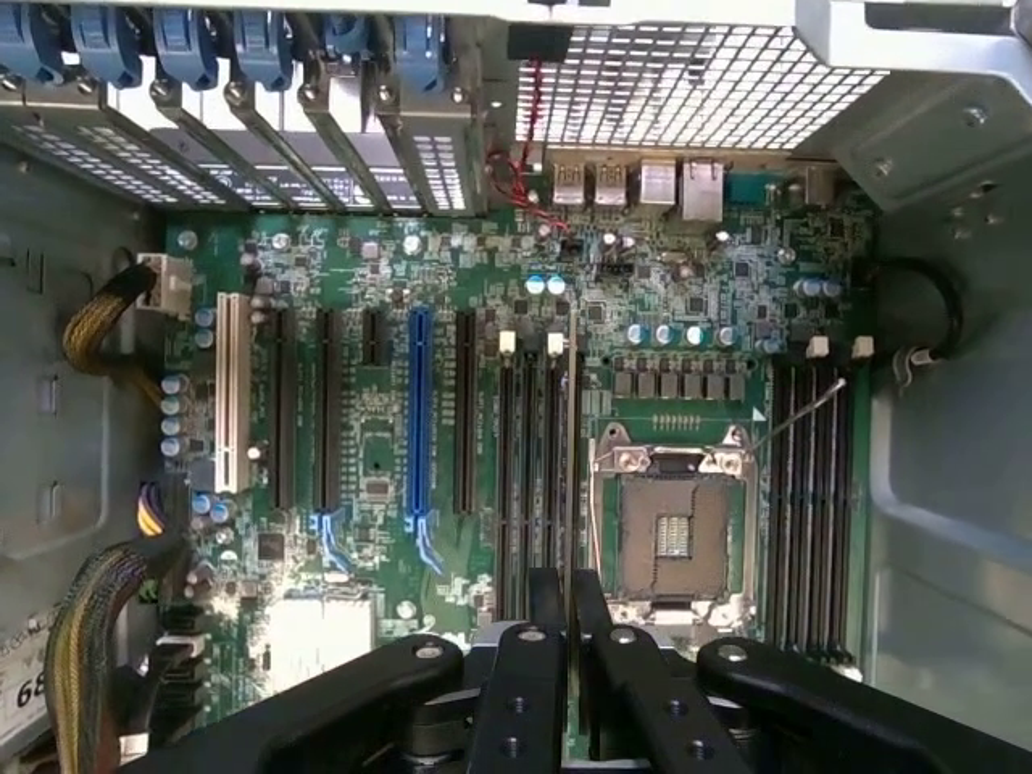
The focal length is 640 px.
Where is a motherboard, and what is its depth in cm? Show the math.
Location: (421, 410)
Opposite edges: (166, 470), (866, 417)
Span in the image = sqrt((866 - 166)^2 + (470 - 417)^2) = 702 px
Real span: about 31.9 cm
Distance = focal length * real span / span in the image = 640 * 31.9 / 702 = 29.1 cm
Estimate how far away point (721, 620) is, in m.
0.288
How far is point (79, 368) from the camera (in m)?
0.229
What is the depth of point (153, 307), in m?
0.260
